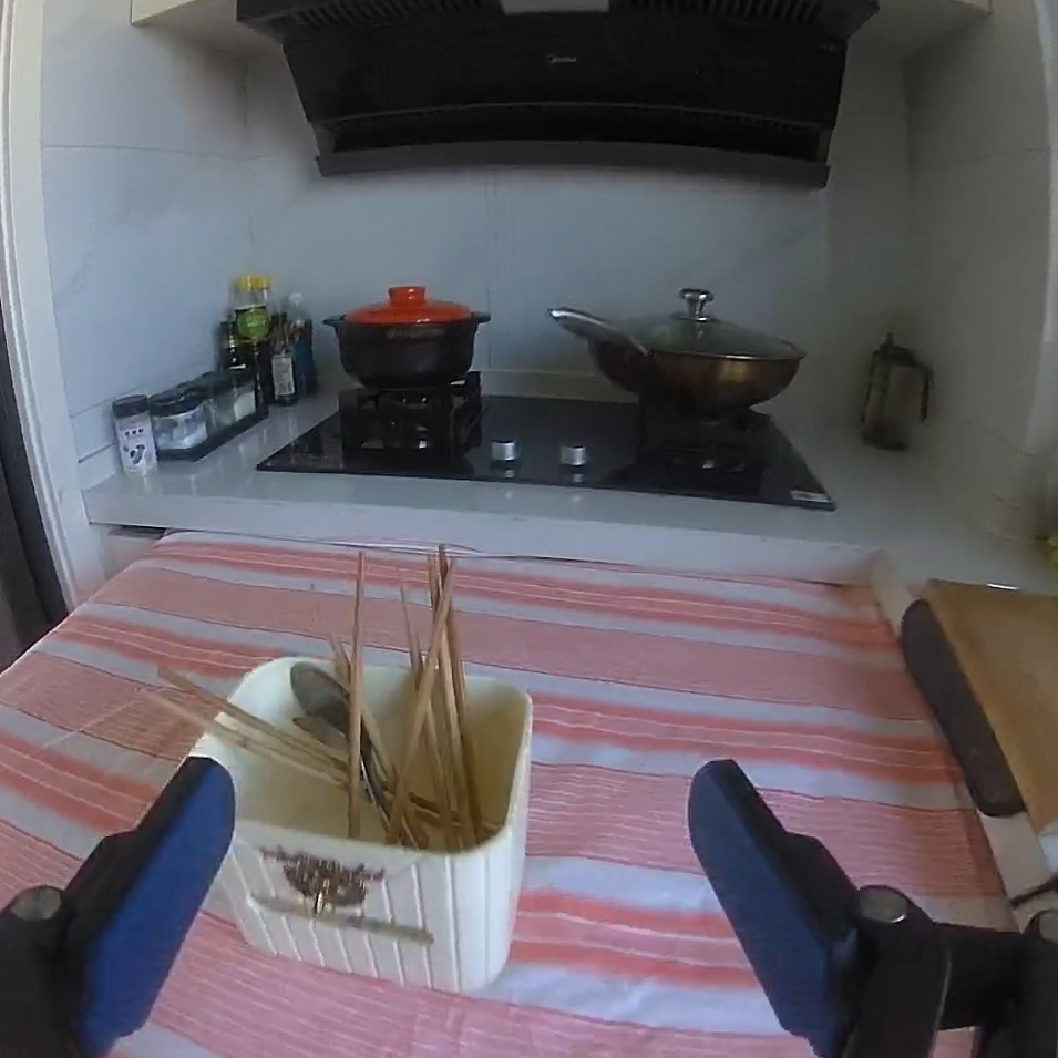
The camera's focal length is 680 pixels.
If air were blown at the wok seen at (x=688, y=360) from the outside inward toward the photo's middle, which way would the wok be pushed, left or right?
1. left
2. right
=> 1.
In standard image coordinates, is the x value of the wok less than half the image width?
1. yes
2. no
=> 2.
